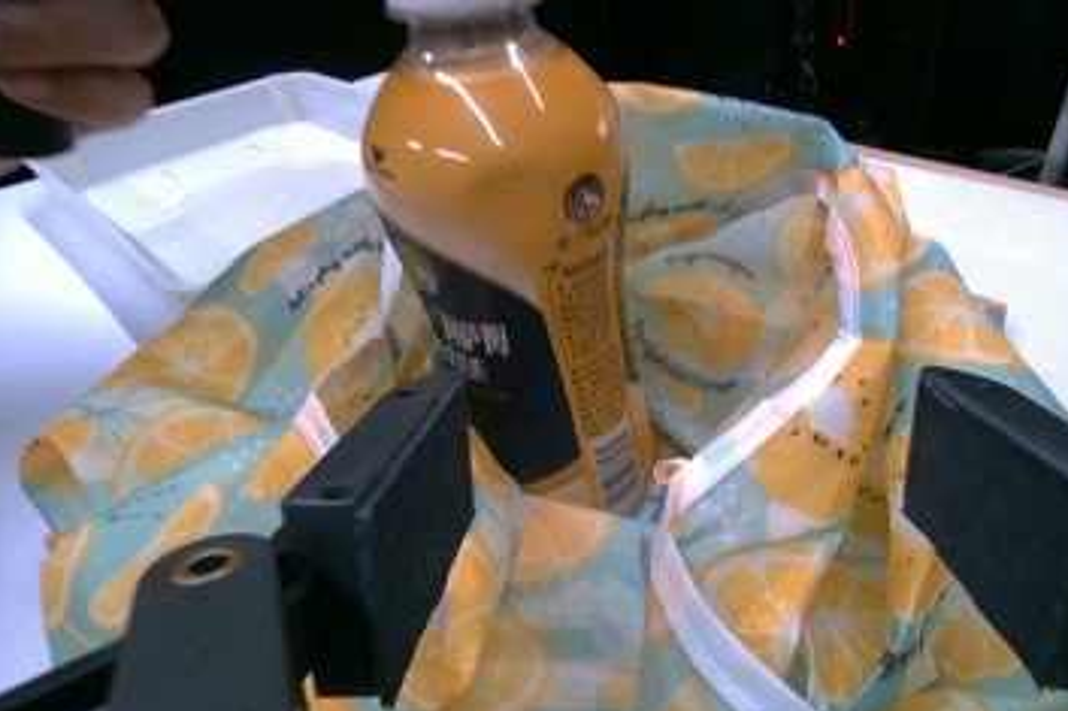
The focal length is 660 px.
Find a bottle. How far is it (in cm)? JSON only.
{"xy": [491, 146], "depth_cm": 12.7}
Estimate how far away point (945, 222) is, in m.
0.350
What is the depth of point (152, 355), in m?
0.207
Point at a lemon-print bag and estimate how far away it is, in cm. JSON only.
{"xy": [757, 603], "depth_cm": 13.1}
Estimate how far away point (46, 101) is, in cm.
17.3
